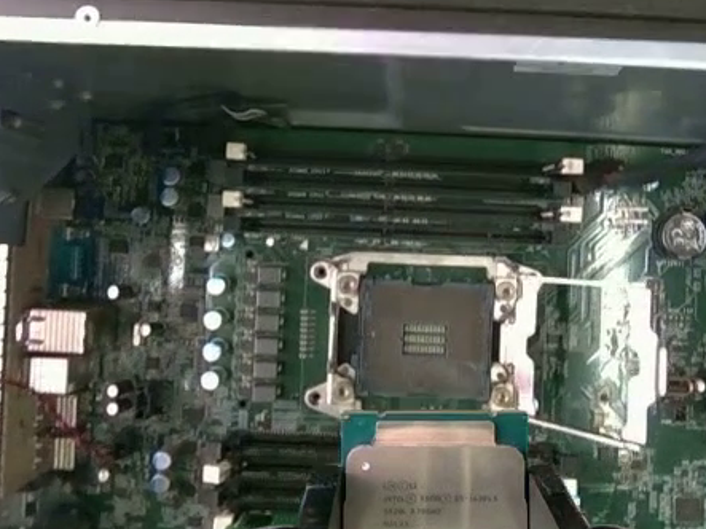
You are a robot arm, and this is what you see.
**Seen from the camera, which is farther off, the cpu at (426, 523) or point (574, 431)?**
point (574, 431)

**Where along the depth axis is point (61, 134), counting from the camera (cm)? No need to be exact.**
around 24 centimetres

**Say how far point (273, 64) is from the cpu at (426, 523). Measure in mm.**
around 135 millimetres

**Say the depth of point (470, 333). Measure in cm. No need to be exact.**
around 28 centimetres

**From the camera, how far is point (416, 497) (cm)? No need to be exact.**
around 14 centimetres

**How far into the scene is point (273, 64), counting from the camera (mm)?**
around 192 millimetres

